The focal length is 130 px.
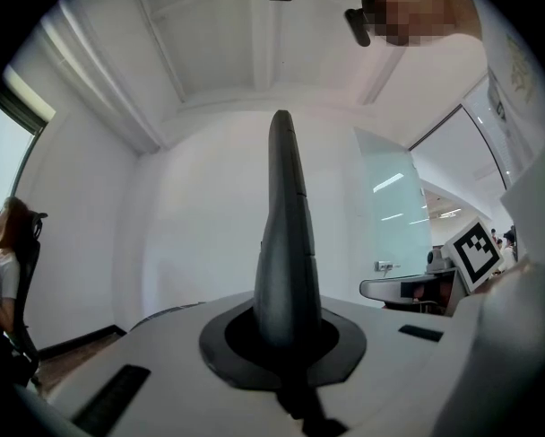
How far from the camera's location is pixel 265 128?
117.3 centimetres

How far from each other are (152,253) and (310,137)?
171.6 cm

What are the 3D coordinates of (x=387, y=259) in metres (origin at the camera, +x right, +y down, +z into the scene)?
(0.969, 0.346, 0.903)

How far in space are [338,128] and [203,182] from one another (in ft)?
4.606

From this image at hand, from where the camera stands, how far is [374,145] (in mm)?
1127

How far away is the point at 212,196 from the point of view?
3.330ft

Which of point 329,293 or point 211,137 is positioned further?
point 211,137

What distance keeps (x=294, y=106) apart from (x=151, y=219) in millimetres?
1880

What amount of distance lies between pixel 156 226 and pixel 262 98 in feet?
6.082

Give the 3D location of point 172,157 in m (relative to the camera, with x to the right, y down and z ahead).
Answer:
(-0.982, -0.601, 1.098)

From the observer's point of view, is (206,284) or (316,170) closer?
(206,284)

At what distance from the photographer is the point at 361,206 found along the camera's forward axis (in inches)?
39.35

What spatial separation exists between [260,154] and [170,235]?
996mm

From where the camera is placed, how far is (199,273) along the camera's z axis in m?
0.880

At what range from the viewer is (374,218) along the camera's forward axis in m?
0.980

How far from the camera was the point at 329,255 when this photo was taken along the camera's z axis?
92.0 centimetres

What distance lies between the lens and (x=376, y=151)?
1.113 meters

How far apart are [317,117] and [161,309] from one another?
2.317 meters

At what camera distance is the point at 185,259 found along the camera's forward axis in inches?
35.34

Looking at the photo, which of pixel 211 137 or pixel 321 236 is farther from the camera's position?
pixel 211 137

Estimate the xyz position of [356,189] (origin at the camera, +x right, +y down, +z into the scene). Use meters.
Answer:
(0.712, -0.248, 1.030)
